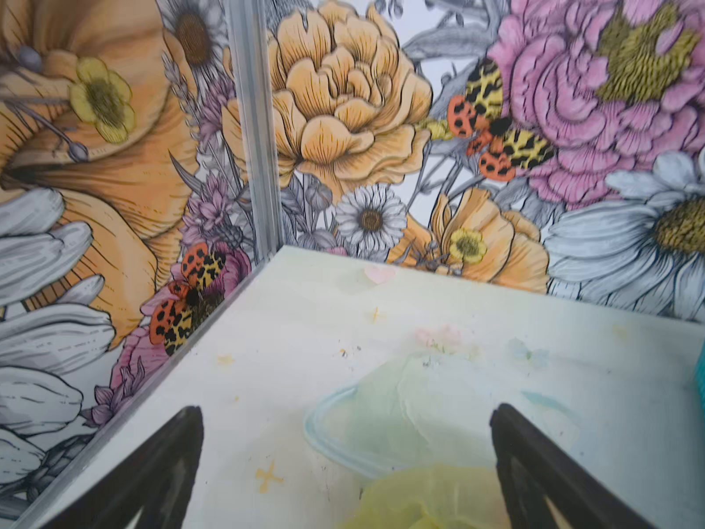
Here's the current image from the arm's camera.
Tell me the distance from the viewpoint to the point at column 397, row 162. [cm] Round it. Approx. 46 cm.
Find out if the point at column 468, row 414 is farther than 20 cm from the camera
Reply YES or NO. YES.
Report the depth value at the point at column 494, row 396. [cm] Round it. Approx. 33 cm.
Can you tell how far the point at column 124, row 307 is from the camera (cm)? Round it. Approx. 32 cm.
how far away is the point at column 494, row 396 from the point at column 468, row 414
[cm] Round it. Approx. 4 cm.
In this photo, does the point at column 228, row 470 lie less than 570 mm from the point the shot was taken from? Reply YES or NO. YES.
